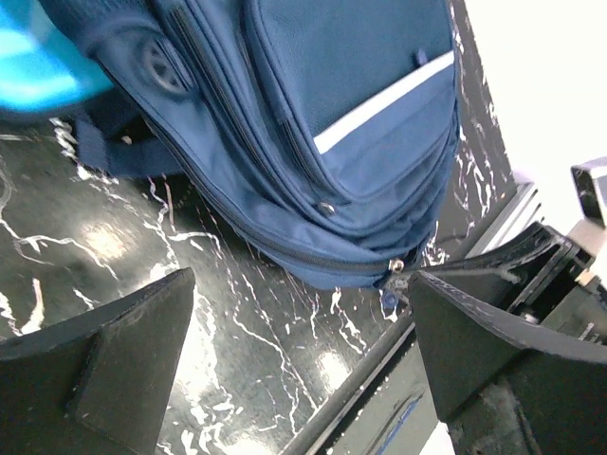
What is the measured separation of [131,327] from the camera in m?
0.096

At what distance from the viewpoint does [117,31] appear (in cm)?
16.7

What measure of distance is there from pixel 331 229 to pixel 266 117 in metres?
0.088

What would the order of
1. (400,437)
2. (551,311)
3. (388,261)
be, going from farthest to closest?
1. (400,437)
2. (388,261)
3. (551,311)

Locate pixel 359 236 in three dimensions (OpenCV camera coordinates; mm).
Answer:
(40, 4, 272)

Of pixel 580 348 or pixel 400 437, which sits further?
pixel 400 437

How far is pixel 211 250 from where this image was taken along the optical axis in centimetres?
29.2

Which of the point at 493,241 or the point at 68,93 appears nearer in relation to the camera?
the point at 68,93

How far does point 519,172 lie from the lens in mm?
653

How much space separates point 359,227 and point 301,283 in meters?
0.104

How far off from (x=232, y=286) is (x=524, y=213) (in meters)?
0.573

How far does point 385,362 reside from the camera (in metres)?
0.418

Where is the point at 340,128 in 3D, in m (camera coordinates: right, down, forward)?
(0.022, -0.064, 0.231)

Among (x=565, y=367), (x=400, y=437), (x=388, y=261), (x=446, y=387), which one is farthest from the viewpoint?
(x=400, y=437)

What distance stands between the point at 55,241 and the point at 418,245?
27.7 cm

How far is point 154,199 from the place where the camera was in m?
0.265

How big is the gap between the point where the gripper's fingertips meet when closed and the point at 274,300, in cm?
18.4

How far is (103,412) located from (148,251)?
0.632ft

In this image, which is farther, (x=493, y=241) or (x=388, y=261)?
(x=493, y=241)

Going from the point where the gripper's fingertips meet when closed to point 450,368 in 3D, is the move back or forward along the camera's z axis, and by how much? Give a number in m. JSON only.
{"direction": "back", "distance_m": 0.041}

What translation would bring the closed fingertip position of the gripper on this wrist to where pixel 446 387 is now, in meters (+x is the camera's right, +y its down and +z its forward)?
(0.044, 0.028, -0.039)

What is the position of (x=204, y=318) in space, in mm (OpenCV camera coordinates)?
(-78, 68, 287)

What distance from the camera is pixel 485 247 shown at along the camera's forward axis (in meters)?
0.557

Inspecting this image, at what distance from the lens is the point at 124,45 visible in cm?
17.0

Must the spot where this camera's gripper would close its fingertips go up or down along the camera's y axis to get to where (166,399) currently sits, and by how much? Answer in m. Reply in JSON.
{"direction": "down", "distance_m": 0.037}

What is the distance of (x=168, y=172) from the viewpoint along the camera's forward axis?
0.262 meters

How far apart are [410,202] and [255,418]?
22.2cm
